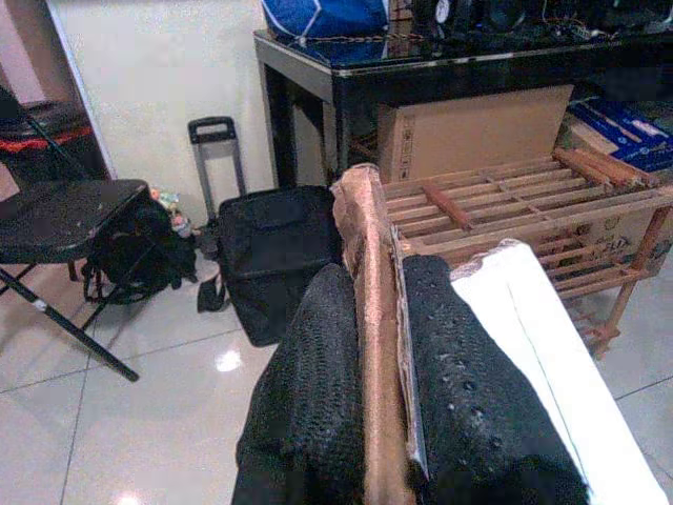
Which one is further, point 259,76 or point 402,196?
point 259,76

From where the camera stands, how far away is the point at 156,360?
1076 mm

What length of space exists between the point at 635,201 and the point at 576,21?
0.423 meters

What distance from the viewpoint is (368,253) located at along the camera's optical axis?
0.084m

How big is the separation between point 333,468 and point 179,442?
0.979 metres

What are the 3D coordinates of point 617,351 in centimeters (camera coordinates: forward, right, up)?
(106.5, 69.3, -25.1)

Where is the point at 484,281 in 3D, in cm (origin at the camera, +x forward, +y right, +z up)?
(13.7, 4.6, -1.0)

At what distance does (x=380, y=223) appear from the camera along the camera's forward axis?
9.5cm

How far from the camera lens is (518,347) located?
0.407 feet

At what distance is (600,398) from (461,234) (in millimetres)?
610

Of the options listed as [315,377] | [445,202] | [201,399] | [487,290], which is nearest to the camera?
[315,377]

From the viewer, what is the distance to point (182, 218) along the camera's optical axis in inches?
53.67

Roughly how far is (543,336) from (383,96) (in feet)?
2.461

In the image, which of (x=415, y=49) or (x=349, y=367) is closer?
(x=349, y=367)

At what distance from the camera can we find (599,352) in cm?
101.5

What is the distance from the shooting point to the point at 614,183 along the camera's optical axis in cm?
81.6

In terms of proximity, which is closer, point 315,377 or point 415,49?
point 315,377

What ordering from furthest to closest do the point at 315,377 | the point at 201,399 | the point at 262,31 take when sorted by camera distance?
the point at 262,31 > the point at 201,399 > the point at 315,377

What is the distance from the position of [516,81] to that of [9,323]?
1455 millimetres

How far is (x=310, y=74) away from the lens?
849mm

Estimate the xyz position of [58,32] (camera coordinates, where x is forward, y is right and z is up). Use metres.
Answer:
(1.137, -0.757, 0.588)

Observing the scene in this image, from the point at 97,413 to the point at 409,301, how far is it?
1.102m

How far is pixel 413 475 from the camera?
0.058 m
